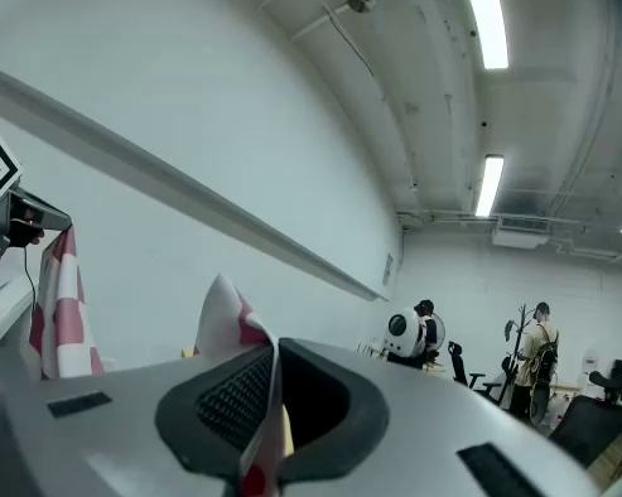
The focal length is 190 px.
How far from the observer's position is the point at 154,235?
0.777m

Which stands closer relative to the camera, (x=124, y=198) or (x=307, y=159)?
(x=124, y=198)

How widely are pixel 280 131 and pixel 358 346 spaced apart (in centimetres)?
336.0

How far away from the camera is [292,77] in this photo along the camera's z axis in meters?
1.195

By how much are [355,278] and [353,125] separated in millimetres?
1791

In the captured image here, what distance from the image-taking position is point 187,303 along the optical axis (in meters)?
0.948

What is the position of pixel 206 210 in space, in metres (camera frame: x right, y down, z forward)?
(-0.607, -0.226, 0.991)

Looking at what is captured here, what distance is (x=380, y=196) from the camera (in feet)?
8.932

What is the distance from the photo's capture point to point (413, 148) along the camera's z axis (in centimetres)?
224.1

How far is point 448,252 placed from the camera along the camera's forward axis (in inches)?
134.08

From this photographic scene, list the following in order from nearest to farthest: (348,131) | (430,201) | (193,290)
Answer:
(193,290) < (348,131) < (430,201)

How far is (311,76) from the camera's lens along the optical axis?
1358 millimetres

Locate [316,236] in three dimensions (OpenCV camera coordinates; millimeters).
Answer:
(43, -98, 1581)

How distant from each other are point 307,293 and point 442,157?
2.450 meters

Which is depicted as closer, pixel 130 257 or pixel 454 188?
pixel 130 257

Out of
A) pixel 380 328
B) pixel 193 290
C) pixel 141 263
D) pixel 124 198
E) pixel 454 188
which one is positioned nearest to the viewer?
pixel 124 198

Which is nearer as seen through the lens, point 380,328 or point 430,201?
point 430,201

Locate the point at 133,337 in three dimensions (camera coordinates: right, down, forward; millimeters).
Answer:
(-923, 489, 695)

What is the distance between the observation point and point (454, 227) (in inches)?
136.23

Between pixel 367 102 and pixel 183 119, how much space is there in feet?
5.850

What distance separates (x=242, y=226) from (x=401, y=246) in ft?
11.968

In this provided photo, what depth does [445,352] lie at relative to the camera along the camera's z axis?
2.826 meters

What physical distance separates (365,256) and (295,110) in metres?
1.840
